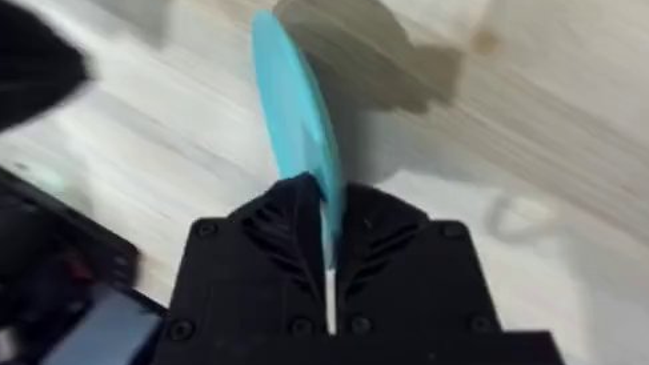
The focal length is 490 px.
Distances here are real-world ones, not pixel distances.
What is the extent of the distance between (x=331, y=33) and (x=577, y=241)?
15.8cm

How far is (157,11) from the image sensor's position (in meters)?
0.25

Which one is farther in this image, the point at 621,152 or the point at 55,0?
the point at 55,0

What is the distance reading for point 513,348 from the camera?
10.3 centimetres

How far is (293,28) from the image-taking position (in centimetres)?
22.8

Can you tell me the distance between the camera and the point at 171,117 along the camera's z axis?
0.984 ft

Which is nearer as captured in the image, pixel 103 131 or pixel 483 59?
pixel 483 59

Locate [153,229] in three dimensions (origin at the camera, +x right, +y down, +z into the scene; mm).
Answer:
(-135, 37, 389)

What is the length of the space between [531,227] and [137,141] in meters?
0.25

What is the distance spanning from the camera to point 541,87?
0.657 feet

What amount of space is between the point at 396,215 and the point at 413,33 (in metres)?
0.09

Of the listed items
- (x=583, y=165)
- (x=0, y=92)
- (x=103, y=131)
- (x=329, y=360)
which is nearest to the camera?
(x=329, y=360)

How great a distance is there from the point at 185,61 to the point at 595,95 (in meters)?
0.20

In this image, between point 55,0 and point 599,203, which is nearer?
point 599,203

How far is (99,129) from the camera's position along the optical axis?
13.25 inches

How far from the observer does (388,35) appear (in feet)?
0.69

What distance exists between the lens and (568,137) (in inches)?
8.26

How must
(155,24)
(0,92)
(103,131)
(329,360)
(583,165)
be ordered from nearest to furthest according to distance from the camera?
(329,360) < (0,92) < (583,165) < (155,24) < (103,131)

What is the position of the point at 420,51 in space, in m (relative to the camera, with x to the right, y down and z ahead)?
(0.042, -0.058, 0.211)

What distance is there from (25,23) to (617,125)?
25.8cm

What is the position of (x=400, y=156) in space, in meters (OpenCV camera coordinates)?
(0.039, -0.014, 0.251)

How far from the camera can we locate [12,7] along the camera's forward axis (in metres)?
0.21

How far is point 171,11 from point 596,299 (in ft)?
0.89
